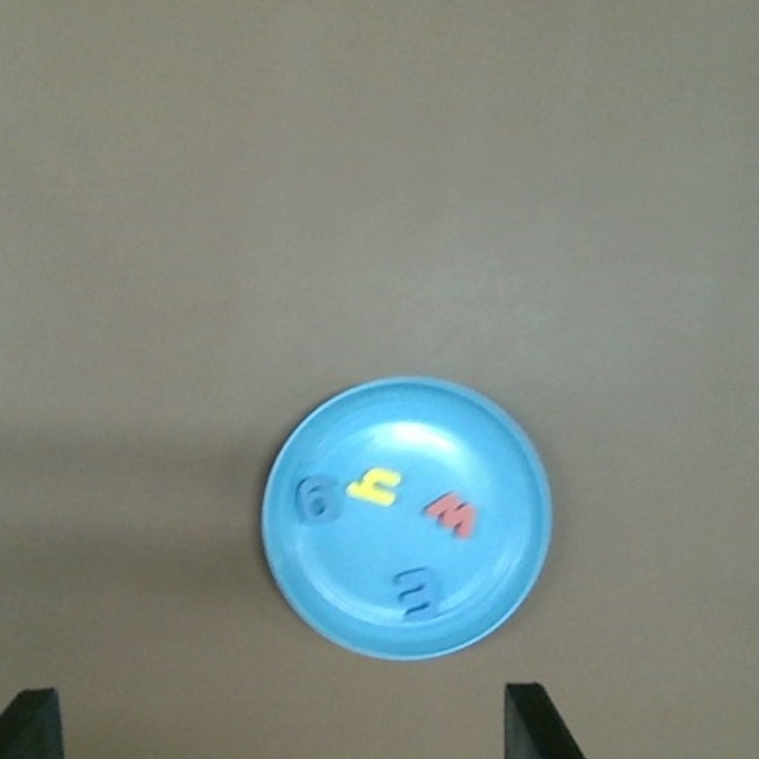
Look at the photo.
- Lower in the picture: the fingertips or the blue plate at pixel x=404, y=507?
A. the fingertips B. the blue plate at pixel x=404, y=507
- A. the fingertips
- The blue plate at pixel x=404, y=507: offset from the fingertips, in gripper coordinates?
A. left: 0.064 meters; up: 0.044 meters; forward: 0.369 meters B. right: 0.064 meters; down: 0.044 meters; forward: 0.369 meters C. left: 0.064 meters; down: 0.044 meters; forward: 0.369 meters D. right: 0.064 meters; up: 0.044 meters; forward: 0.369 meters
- B. right: 0.064 meters; down: 0.044 meters; forward: 0.369 meters
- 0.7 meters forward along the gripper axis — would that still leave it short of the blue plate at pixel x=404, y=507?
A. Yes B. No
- B. No
